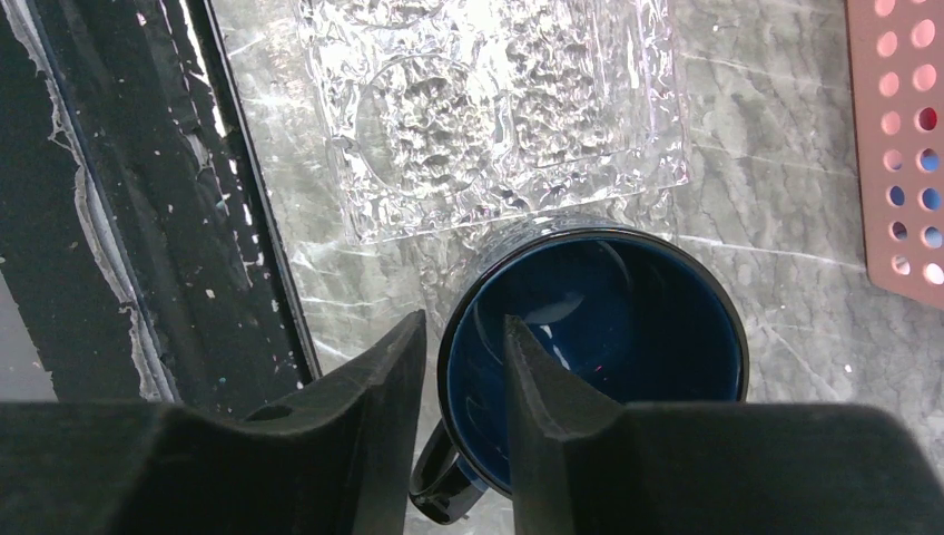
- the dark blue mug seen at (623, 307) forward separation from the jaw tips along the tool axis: 3 centimetres.
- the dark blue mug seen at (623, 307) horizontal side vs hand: Right.
